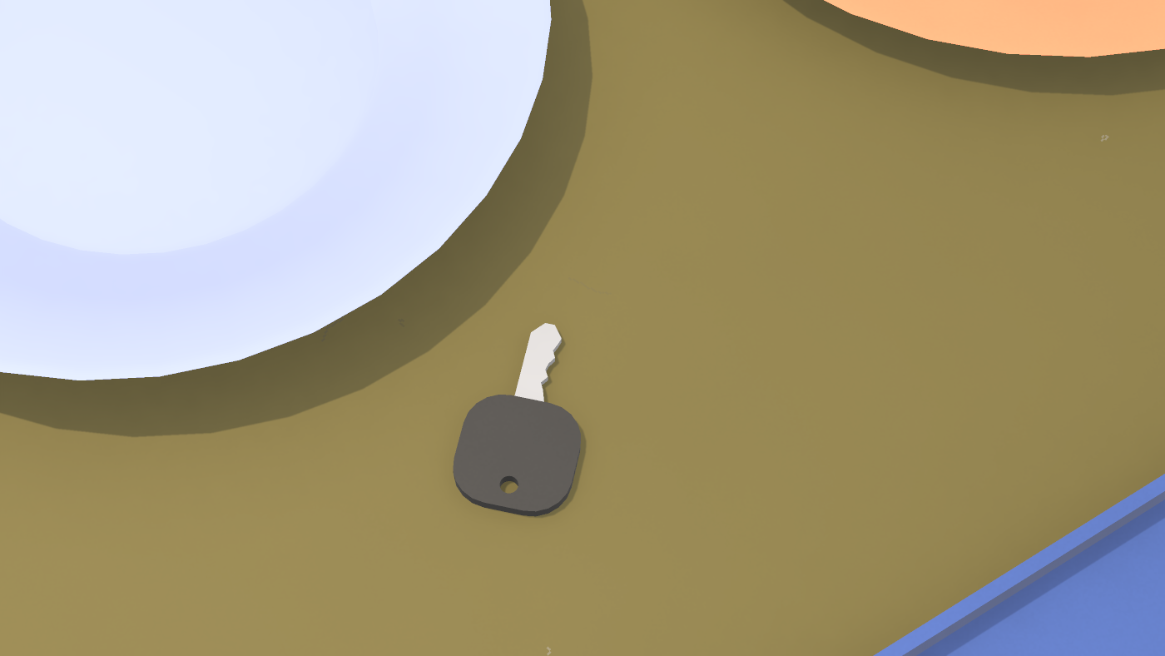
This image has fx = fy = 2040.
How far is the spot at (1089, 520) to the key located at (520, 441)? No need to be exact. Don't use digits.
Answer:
one hundred twenty-one millimetres
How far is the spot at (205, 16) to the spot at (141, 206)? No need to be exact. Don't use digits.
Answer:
fifty-four millimetres
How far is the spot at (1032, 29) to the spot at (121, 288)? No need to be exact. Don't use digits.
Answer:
two hundred seventeen millimetres
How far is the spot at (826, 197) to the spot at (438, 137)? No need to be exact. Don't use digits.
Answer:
ninety-one millimetres
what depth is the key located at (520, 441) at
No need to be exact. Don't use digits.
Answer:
four hundred thirty-nine millimetres
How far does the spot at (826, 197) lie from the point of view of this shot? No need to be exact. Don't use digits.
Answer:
four hundred seventy-two millimetres
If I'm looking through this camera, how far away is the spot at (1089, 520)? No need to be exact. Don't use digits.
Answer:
four hundred twenty-four millimetres
